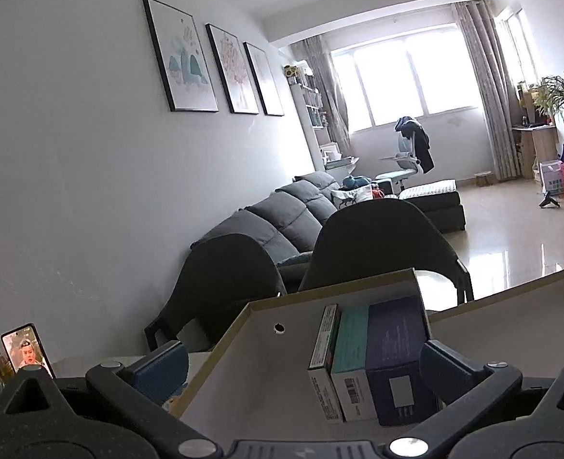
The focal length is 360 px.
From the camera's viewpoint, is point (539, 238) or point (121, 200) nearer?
point (121, 200)

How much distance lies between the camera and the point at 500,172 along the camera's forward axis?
4.010m

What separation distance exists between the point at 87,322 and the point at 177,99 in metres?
1.188

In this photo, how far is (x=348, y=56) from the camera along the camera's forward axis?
170.68 inches

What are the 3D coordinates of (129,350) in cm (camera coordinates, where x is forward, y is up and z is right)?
(110.2, -39.8, -52.4)

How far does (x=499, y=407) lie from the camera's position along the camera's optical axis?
0.209ft

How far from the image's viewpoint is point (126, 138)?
132.3 cm

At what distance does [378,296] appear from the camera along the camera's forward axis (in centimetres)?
45.2

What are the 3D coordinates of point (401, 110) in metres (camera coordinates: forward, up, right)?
(4.354, 1.564, 1.526)

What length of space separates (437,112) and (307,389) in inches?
180.61

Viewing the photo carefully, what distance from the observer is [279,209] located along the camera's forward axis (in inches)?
88.22

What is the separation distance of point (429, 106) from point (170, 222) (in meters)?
3.935

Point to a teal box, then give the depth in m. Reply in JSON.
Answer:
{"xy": [349, 359], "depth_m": 0.361}

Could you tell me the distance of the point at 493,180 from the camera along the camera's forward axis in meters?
4.076

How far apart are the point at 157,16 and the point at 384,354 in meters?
1.974

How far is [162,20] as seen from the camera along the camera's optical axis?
1.666 metres

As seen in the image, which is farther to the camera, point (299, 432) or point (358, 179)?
point (358, 179)

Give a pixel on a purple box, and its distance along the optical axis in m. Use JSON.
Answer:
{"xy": [392, 349], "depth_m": 0.337}

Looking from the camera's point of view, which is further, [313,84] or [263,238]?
[313,84]
